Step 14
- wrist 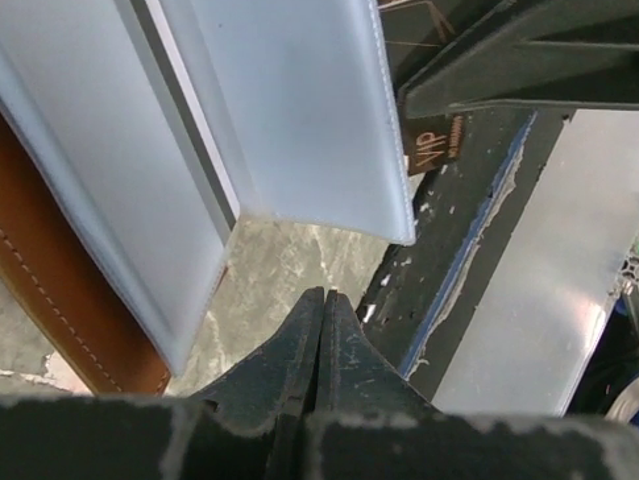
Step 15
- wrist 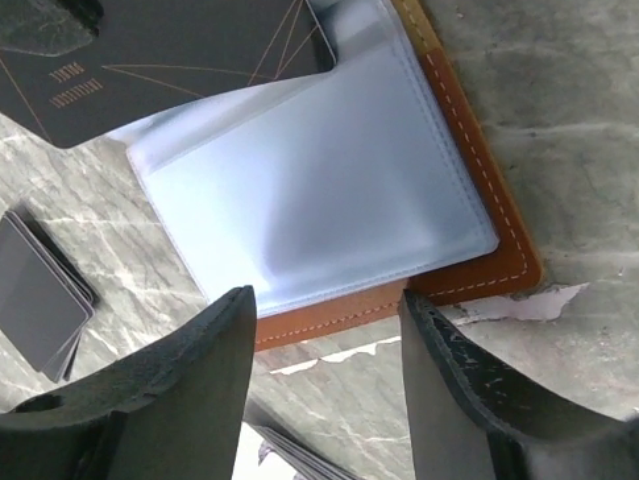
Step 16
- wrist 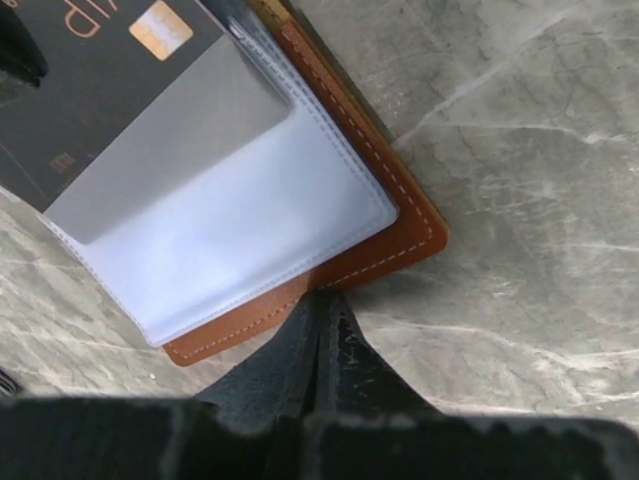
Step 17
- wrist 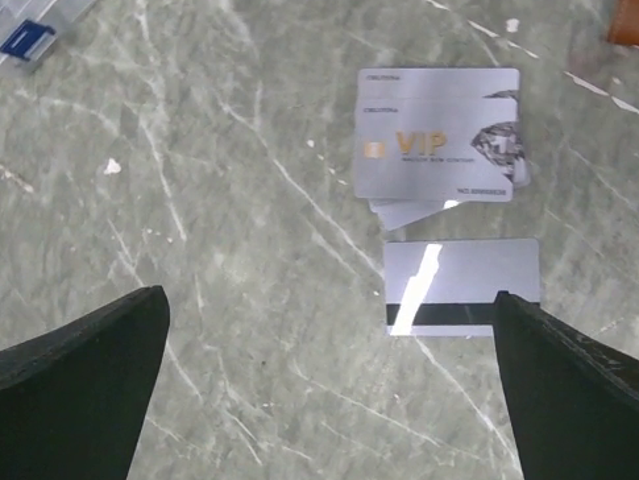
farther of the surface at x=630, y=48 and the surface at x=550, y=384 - the surface at x=630, y=48
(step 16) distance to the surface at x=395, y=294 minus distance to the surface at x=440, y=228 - 0.02 m
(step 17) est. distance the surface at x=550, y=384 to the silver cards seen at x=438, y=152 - 0.21 m
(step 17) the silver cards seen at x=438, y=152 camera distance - 0.30 m
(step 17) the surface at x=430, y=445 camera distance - 0.33 m
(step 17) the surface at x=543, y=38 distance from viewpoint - 0.29 m
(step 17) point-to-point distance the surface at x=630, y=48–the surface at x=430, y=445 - 0.24 m
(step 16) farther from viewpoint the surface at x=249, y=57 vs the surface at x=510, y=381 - the surface at x=510, y=381
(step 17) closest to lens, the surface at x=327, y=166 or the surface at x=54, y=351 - the surface at x=54, y=351
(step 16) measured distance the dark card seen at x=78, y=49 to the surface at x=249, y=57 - 0.04 m
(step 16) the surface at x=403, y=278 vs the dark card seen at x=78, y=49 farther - the surface at x=403, y=278
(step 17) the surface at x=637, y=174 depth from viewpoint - 0.28 m
